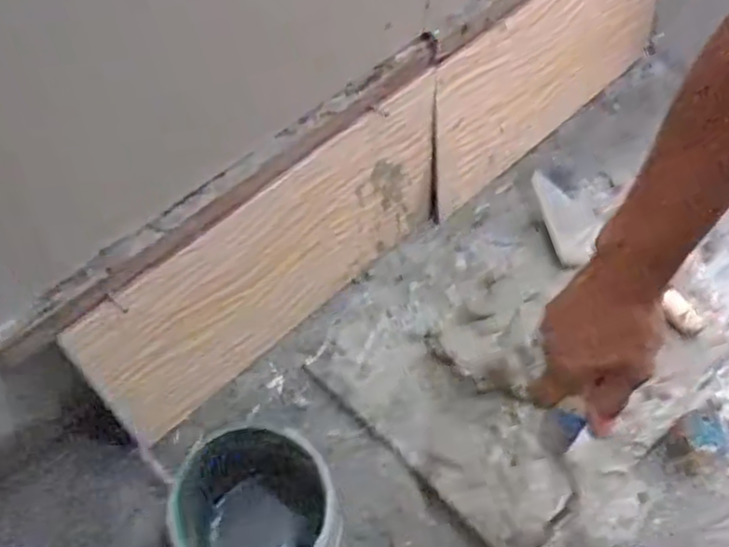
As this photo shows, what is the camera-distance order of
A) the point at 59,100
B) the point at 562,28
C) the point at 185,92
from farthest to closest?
the point at 562,28, the point at 185,92, the point at 59,100

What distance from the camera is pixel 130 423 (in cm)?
88.4

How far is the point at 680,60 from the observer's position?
54.38 inches

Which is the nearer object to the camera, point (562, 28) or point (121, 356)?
point (121, 356)

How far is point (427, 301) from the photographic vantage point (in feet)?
3.512

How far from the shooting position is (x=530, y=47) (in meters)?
1.100

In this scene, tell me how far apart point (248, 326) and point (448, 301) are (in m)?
0.314

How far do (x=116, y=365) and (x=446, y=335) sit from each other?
0.482m

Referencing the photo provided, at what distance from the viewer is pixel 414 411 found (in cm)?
98.5

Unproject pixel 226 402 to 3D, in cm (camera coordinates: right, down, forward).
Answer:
(-20.6, 19.2, 99.0)

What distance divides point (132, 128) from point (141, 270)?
0.215 meters

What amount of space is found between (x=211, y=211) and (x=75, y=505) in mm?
469

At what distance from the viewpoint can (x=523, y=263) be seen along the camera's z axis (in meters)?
1.107

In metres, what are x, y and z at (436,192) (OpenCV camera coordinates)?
(0.117, -0.134, 1.137)

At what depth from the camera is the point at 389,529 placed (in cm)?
90.8

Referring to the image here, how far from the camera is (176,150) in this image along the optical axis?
64.6 centimetres

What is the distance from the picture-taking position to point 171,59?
1.809ft

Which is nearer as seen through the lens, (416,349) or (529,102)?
(416,349)

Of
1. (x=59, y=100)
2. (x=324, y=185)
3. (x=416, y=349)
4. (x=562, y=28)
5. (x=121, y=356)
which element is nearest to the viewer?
(x=59, y=100)

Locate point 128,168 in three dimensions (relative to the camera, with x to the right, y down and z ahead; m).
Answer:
(-0.225, -0.100, 0.631)

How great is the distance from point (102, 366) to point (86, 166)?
30.3cm

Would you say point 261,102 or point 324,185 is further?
point 324,185

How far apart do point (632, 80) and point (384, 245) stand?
0.650m
